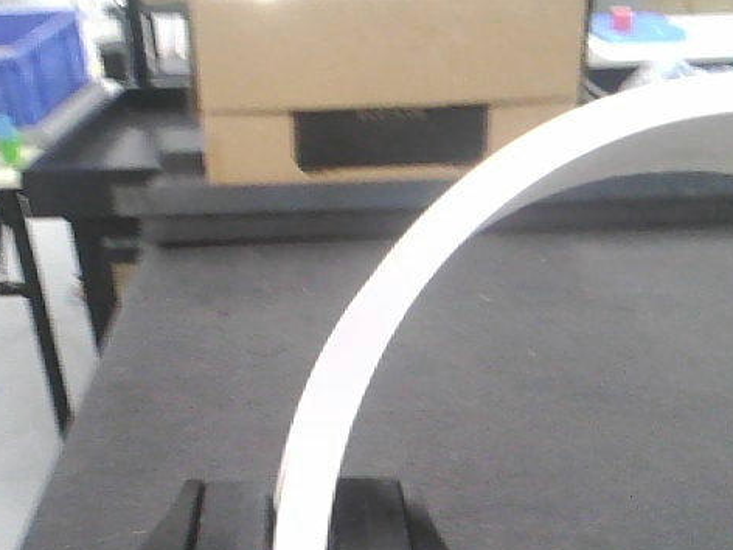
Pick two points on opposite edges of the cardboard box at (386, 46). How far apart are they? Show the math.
Real span ≈ 45.5 cm
Opposite edges: (197, 55), (583, 37)
Span in the image = √((583 − 197)² + (55 − 37)²) = 386 px
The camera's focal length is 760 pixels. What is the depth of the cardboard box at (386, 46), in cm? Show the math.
Depth = focal length × real span ÷ span in the image = 760 × 45.5 ÷ 386 = 89.6 cm
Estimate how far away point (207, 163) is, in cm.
99.6
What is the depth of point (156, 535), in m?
0.097
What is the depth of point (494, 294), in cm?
84.5
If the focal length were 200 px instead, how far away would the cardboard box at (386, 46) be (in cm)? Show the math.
Depth = focal length × real span ÷ span in the image = 200 × 45.5 ÷ 386 = 23.6 cm
